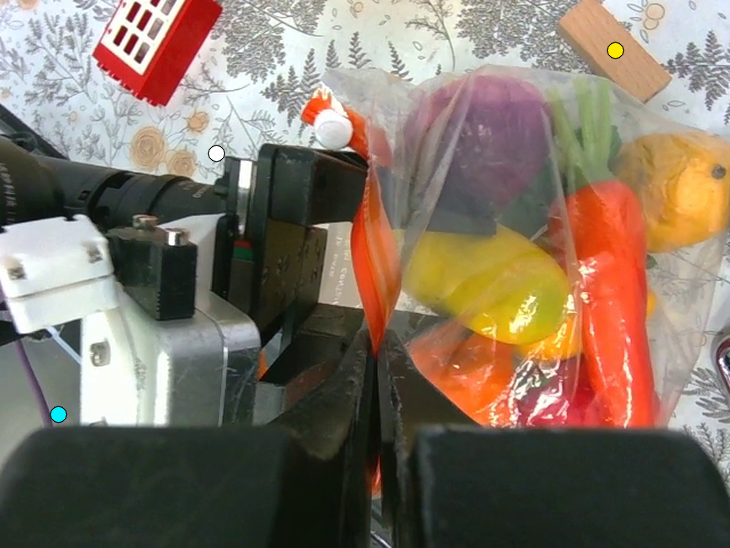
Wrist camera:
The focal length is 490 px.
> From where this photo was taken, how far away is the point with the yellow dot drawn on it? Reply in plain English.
The depth is 29.9cm.
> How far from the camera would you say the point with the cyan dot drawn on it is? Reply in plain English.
It's about 46.9cm away.
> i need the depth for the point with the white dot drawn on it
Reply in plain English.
41.4cm.
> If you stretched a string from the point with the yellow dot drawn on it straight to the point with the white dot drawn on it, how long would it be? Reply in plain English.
They're about 30.4cm apart.
